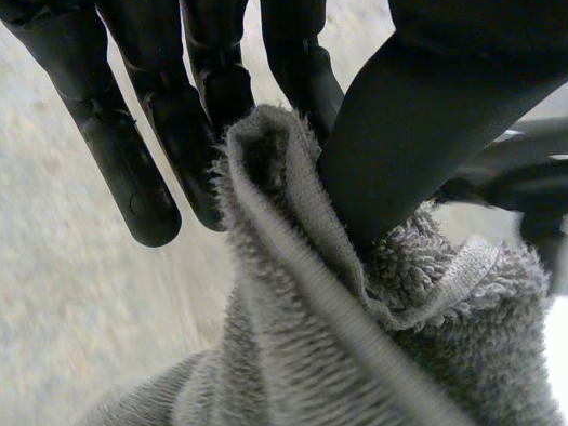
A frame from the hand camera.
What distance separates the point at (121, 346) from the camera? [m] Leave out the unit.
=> 0.617
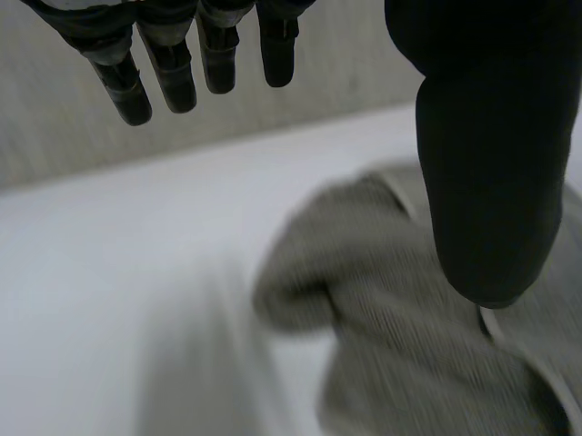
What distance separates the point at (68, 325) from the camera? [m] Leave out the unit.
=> 0.397
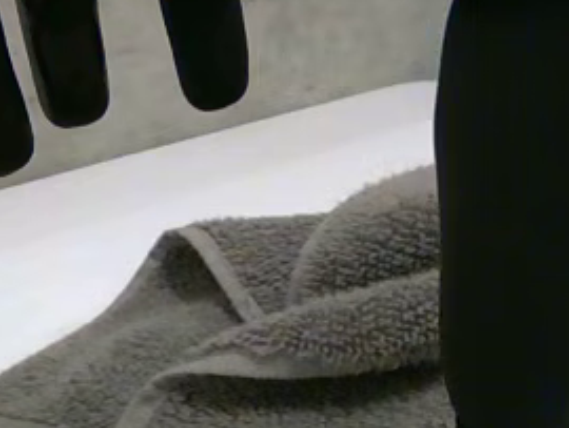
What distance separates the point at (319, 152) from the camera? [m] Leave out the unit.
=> 0.684
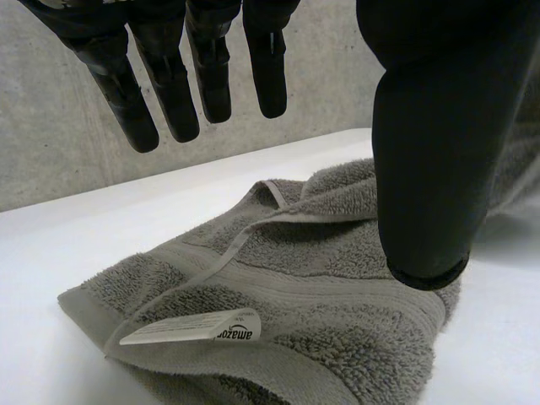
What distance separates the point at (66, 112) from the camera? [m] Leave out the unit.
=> 0.530
